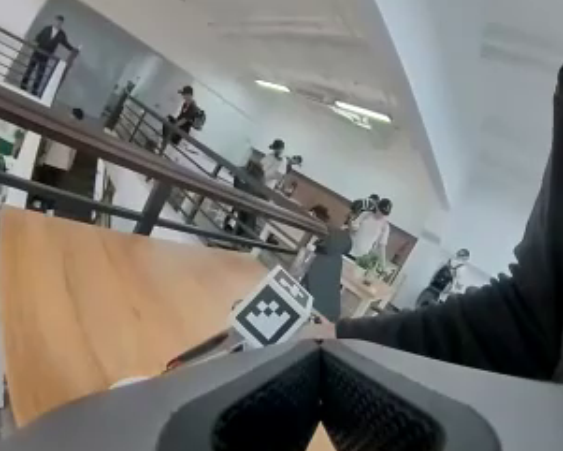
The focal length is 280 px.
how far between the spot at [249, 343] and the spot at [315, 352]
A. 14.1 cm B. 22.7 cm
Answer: B. 22.7 cm
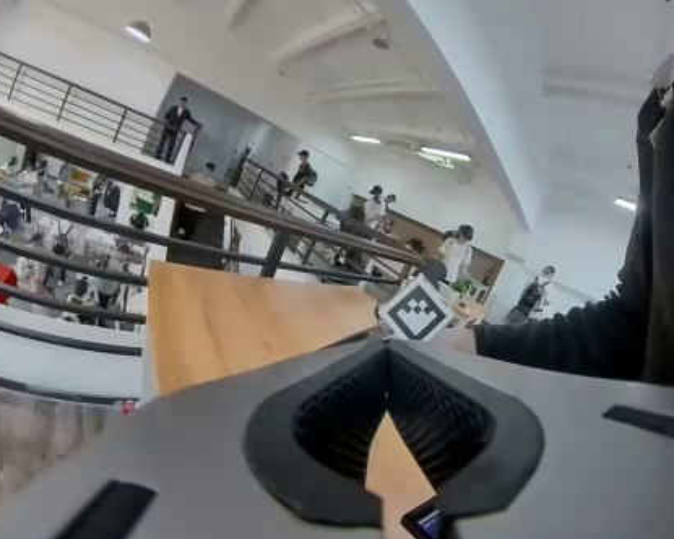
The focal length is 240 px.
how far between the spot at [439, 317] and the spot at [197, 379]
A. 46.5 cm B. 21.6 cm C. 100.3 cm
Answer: A. 46.5 cm
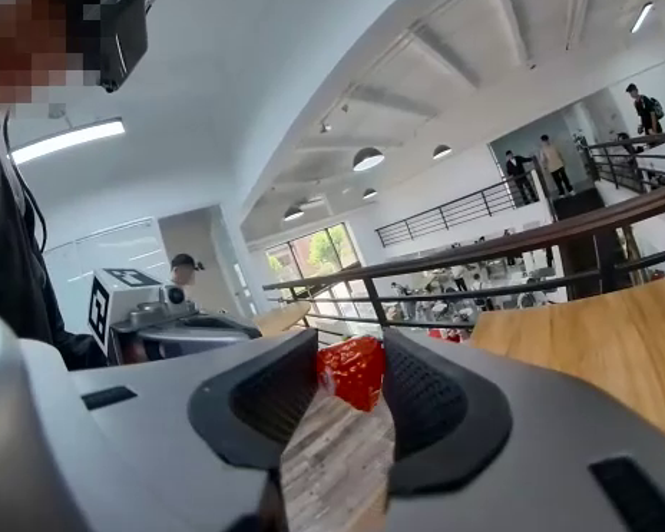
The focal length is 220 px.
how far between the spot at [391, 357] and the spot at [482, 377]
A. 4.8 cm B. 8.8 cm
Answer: A. 4.8 cm
